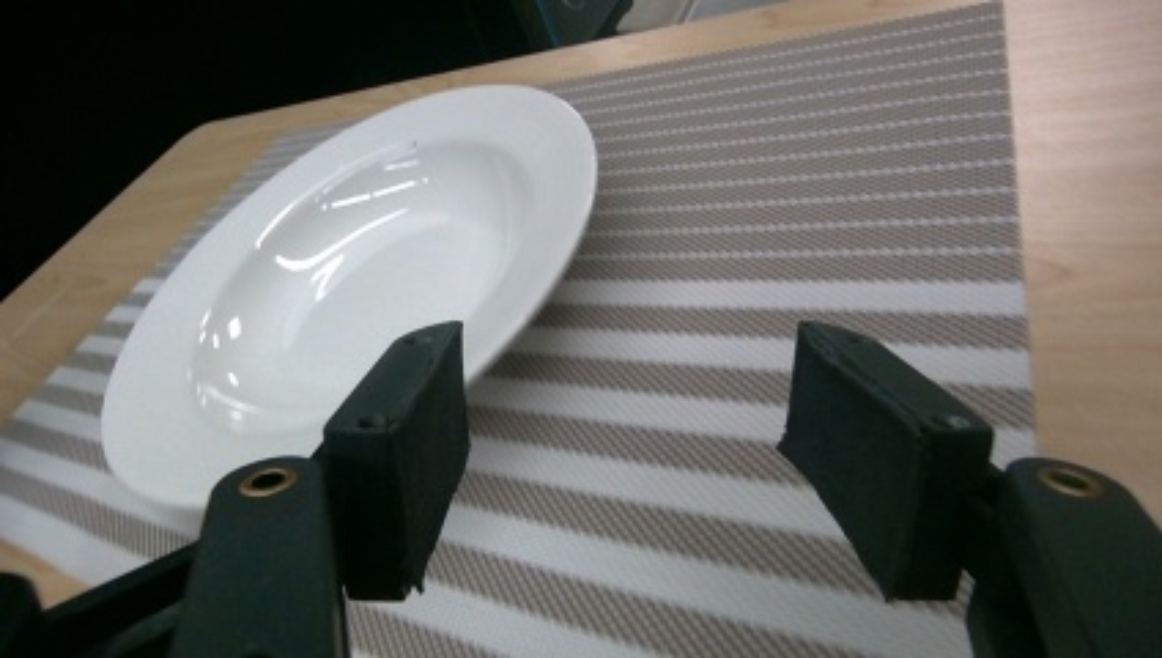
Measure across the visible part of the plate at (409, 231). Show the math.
Actual size ≈ 20.4 cm
Edges: (105, 399), (595, 166)
Size in the image = √((595 - 105)² + (399 - 166)²) = 543 px
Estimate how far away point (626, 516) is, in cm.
15.9
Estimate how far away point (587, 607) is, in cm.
14.8
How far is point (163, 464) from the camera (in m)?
0.193
